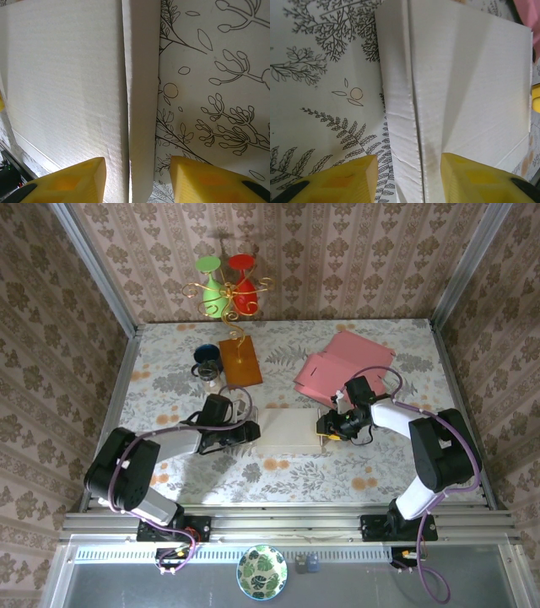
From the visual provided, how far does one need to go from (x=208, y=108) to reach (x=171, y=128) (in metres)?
0.026

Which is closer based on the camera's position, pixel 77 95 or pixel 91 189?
pixel 91 189

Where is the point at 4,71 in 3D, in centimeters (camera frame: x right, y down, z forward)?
(-13.9, -3.1, 17.2)

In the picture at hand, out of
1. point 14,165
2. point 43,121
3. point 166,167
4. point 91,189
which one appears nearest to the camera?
point 91,189

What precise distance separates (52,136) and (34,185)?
84 millimetres

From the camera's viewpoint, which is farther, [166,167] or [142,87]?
[166,167]

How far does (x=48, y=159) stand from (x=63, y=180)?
107 mm

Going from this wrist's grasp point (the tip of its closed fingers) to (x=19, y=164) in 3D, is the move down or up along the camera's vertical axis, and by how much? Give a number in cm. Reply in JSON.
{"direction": "down", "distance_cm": 12.9}

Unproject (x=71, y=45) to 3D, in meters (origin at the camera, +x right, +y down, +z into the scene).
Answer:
(-0.036, -0.031, 0.091)

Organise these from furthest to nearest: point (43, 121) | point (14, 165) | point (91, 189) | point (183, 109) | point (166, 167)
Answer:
point (14, 165)
point (43, 121)
point (166, 167)
point (183, 109)
point (91, 189)

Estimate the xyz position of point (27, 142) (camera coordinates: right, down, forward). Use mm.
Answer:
(-125, 46, 187)

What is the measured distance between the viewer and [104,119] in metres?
0.090

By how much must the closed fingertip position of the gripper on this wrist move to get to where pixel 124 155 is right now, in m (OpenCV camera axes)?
(-0.008, -0.006, -0.003)

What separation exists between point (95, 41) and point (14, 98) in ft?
0.488

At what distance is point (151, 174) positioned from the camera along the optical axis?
0.386 ft

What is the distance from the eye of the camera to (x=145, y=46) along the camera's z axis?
3.02 inches

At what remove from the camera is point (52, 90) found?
4.65 inches

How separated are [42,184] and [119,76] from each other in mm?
54

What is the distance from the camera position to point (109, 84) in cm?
8.1

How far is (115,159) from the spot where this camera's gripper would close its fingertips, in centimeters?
1.3

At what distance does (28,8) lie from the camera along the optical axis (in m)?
0.112

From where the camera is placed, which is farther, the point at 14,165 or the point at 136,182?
the point at 14,165

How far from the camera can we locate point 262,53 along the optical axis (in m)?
0.064

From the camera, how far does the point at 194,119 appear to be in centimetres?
9.0

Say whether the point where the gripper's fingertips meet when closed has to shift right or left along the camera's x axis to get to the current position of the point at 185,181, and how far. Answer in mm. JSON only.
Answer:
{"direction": "right", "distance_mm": 19}

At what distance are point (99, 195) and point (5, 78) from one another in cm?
17.1

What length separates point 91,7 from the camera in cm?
7.6
